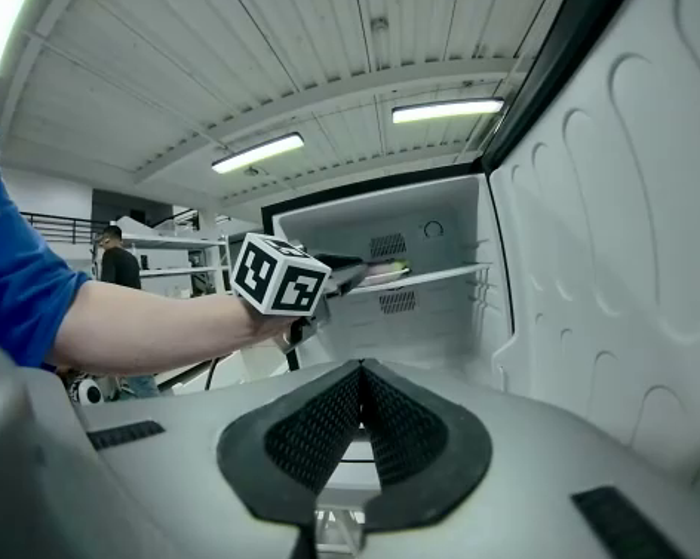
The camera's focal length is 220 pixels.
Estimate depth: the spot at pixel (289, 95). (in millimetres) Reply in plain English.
The spot at pixel (289, 95) appears at a camera distance of 1779 mm.
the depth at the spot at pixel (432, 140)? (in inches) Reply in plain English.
Looking through the camera, the spot at pixel (432, 140) is about 122.5 in away.
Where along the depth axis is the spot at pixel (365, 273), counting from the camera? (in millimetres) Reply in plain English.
The depth of the spot at pixel (365, 273) is 363 mm.
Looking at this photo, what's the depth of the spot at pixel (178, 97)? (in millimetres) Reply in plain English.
The spot at pixel (178, 97) appears at a camera distance of 1397 mm.
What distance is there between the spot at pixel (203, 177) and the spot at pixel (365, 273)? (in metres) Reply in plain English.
A straight line from the spot at pixel (203, 177) to the spot at pixel (365, 273) would be 3.996 m long.
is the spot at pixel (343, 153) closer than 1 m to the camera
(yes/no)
no
